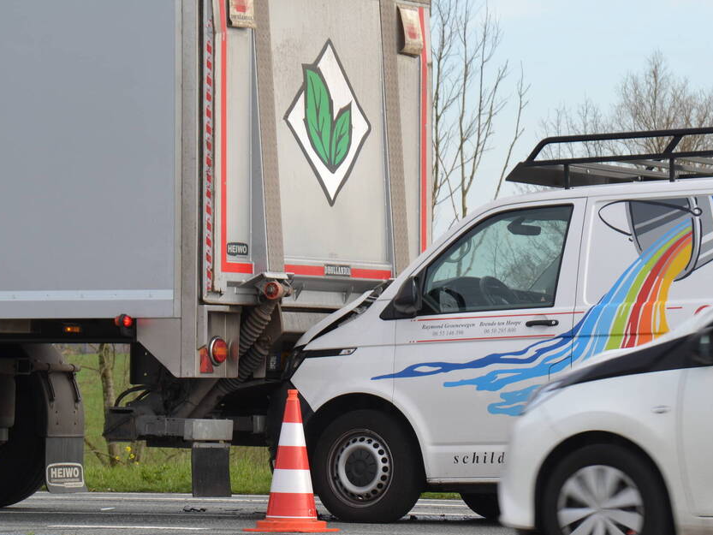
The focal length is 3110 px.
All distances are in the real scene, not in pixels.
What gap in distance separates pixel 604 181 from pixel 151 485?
10.2 m

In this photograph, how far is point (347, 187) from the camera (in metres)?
23.3

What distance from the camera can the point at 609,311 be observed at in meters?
19.0

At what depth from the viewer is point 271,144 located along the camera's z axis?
22.0 meters

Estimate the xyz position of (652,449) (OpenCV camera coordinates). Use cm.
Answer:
(136, 84, 1435)

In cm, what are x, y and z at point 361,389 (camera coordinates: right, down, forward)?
(3, 81, 2072)

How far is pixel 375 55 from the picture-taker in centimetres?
2372

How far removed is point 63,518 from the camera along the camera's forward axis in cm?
2263

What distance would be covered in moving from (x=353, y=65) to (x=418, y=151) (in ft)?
3.89

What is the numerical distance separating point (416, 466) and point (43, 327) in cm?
378

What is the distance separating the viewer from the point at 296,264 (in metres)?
22.4

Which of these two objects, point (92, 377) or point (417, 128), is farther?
point (92, 377)

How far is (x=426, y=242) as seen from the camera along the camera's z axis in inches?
957

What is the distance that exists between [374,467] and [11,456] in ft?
16.7

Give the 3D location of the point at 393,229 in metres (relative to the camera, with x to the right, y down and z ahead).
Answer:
(0.28, -0.29, 23.70)

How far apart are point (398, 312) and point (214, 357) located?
143 cm

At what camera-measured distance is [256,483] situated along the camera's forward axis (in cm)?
3104

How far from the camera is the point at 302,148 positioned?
22703 millimetres

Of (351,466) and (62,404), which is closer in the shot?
(351,466)

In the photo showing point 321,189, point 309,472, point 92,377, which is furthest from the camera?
point 92,377

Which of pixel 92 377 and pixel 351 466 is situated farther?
pixel 92 377

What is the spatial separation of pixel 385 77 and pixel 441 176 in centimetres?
1898

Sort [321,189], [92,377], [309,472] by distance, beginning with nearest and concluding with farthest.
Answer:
1. [309,472]
2. [321,189]
3. [92,377]
